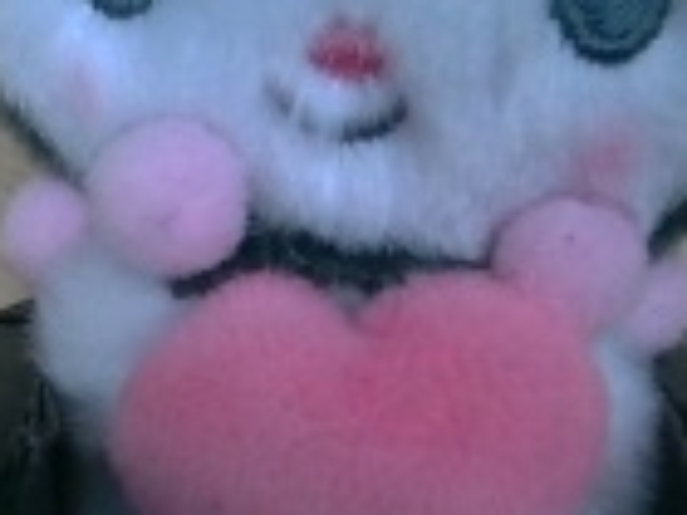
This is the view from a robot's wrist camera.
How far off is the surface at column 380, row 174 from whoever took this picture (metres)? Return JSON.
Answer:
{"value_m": 0.065}
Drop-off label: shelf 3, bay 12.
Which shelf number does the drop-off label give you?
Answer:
The label gives shelf 3.
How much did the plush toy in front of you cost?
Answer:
I can't tell its price from the photo.
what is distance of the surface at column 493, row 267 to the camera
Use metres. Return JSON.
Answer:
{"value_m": 0.068}
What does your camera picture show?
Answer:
It shows a blurry close-up of a fluffy white plush toy with a red nose, dark round eyes, pink pom-pom-like paws and a big fuzzy pink heart in front of it.
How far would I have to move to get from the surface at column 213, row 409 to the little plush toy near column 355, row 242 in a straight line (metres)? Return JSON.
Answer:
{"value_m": 0.014}
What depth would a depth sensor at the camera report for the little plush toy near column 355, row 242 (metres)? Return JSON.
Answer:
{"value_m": 0.066}
